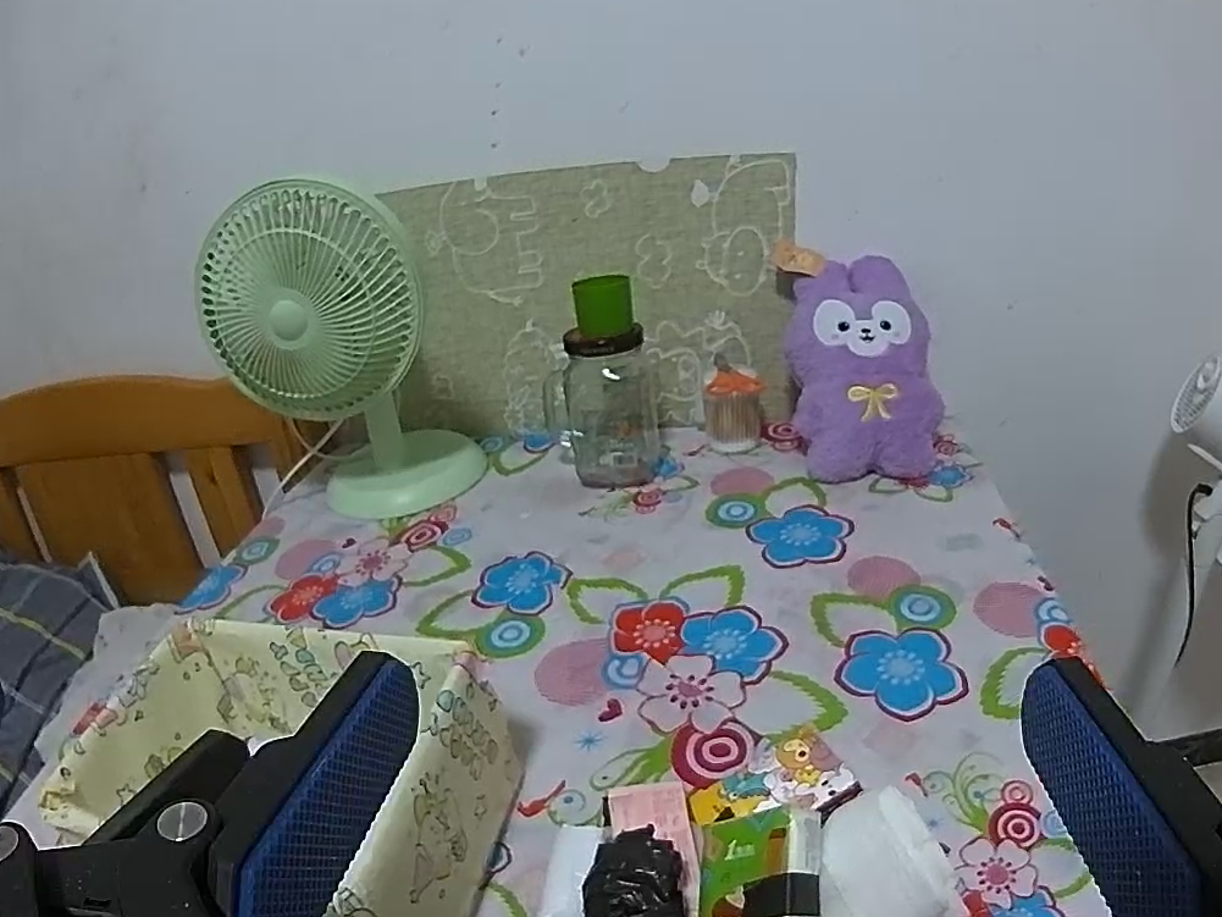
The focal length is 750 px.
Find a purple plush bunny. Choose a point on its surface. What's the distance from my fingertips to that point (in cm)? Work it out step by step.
Where the fingertips would meet: pixel (723, 656), depth ≈ 12.9 cm
Purple plush bunny: pixel (856, 337), depth ≈ 67.1 cm
Forward = object depth - fingertip depth = 67.1 - 12.9 = 54.2 cm
Right of the fingertips ≈ 12.5 cm
Down from the fingertips ≈ -13.8 cm
Distance = √(forward² + right² + down²) = √(54.2² + 12.5² + (-13.8)²) = 57.3 cm
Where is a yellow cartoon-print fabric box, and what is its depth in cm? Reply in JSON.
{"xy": [402, 911], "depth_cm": 22.8}
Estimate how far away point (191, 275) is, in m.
0.746
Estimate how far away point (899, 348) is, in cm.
67.0
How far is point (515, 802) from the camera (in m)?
0.362
